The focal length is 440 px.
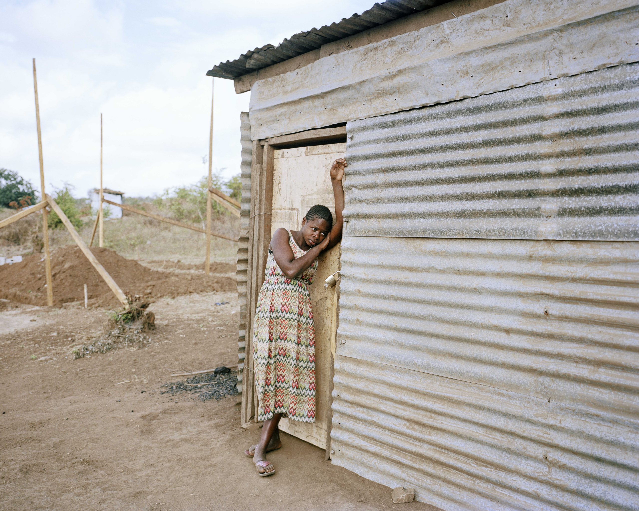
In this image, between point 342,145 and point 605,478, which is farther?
point 342,145

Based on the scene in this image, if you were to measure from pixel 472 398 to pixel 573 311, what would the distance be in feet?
2.57

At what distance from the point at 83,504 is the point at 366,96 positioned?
3.42 meters

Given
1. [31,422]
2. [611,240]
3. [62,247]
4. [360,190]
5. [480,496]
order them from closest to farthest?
[611,240] → [480,496] → [360,190] → [31,422] → [62,247]

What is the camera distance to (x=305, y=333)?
3504mm

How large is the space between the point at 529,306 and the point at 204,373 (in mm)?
4380

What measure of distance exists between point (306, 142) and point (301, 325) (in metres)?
1.64

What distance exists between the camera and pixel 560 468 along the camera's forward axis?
2332 millimetres

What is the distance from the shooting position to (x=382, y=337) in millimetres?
3088

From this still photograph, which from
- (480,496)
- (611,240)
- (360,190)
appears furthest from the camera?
(360,190)

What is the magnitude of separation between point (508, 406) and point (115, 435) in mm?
3344

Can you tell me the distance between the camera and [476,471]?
2.61m

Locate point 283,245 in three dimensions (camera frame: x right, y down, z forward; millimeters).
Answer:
(-268, -78, 3297)

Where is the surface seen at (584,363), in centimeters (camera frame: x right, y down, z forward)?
(137, 56, 227)

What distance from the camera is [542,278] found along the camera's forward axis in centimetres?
241

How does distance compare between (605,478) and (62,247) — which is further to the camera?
(62,247)

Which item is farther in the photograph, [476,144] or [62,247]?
[62,247]

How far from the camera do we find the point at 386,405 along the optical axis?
3057 millimetres

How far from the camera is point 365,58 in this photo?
3.22 metres

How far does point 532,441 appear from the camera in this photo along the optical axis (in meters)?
2.42

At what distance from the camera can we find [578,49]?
7.51 ft

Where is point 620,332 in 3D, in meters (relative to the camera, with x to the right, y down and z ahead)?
(1.49, 0.38, 2.17)

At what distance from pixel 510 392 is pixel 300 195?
2246mm
